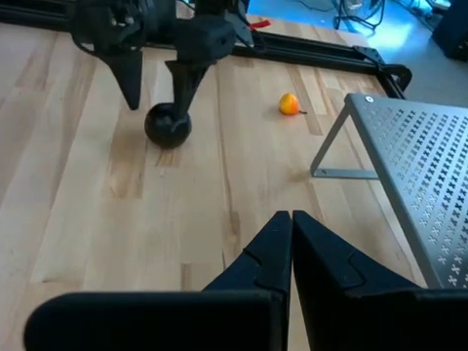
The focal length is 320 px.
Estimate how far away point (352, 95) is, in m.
0.355
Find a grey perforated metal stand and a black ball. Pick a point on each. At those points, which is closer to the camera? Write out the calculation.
Grey perforated metal stand: at (451, 161), depth ≈ 32.3 cm
Black ball: at (168, 132), depth ≈ 39.2 cm
Compare the depths: 32.3 < 39.2
Closer: grey perforated metal stand
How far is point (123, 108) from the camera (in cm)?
44.4
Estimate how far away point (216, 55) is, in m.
0.320
